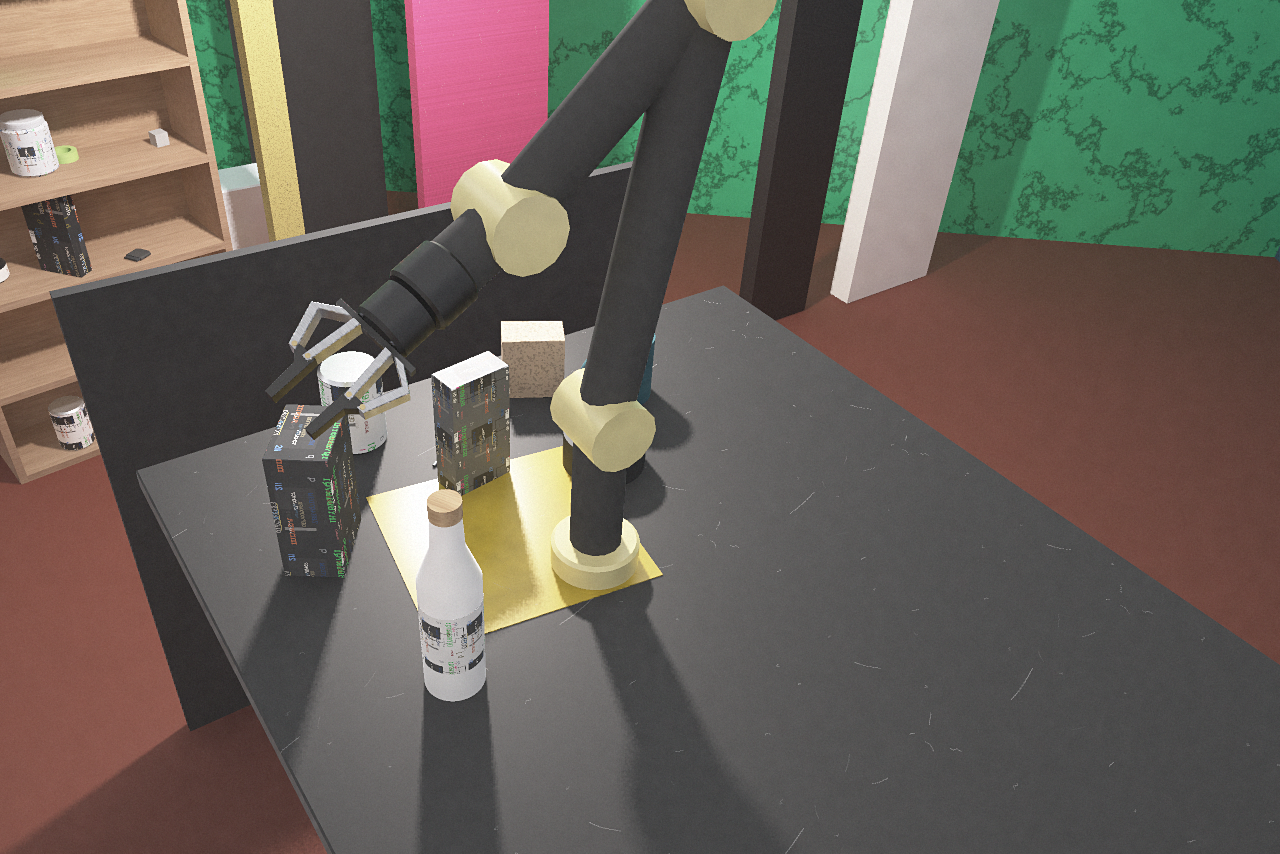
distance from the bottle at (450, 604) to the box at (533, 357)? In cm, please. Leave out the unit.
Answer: 51.2
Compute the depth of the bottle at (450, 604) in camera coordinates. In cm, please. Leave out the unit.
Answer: 90.8
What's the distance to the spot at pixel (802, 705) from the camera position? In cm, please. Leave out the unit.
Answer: 101.4
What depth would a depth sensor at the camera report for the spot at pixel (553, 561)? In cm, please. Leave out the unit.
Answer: 112.5
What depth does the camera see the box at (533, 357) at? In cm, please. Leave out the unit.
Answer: 135.5
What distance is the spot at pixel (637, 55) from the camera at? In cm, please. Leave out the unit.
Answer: 82.1
